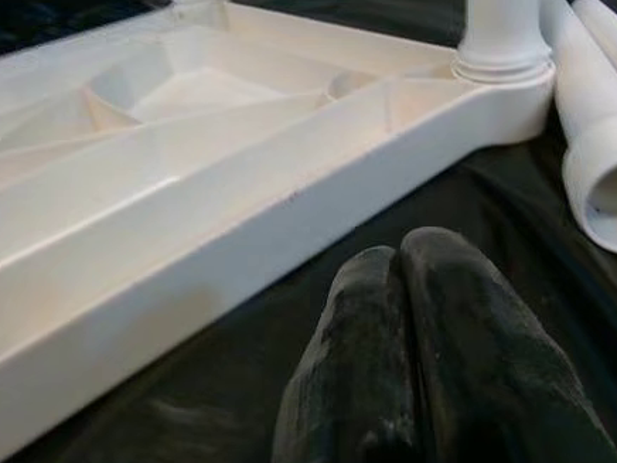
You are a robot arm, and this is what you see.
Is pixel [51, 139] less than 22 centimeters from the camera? no
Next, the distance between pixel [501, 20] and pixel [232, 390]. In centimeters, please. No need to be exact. 21 centimeters
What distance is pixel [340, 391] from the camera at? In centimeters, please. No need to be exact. 6 centimeters
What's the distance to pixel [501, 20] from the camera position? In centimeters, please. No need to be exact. 27 centimeters
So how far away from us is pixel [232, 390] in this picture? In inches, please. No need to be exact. 7 inches
